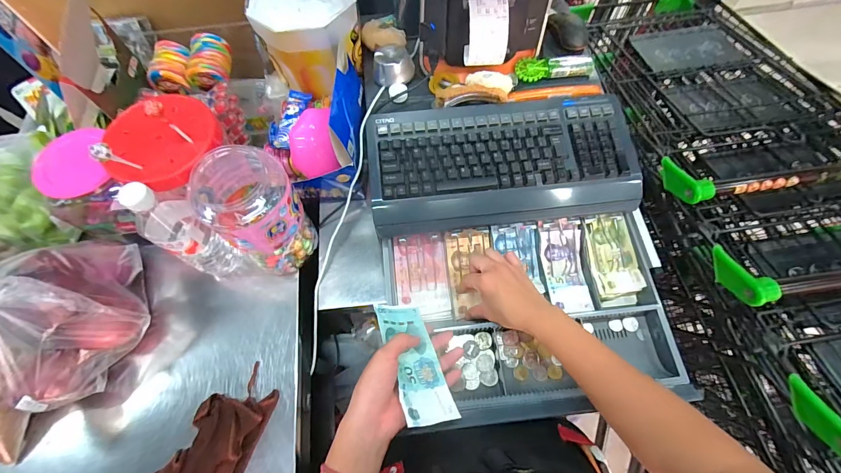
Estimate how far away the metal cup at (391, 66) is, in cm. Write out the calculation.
Edges: (373, 66), (414, 66)
True size: about 6.9 cm
Size in the image = 414 - 373 = 41 px
Focal length: about 360 px
Distance = focal length * true size / size in the image = 360 * 6.9 / 41 = 60.6 cm
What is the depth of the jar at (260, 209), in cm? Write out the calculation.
Edges: (202, 158), (312, 253)
True size: about 21.4 cm
Size in the image = sqrt((312 - 202)^2 + (253 - 158)^2) = 145 px
Distance = focal length * true size / size in the image = 360 * 21.4 / 145 = 53.1 cm
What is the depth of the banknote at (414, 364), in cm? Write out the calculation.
Edges: (401, 305), (434, 424)
True size: about 14.6 cm
Size in the image = sqrt((434 - 401)^2 + (424 - 305)^2) = 123 px
Distance = focal length * true size / size in the image = 360 * 14.6 / 123 = 42.7 cm
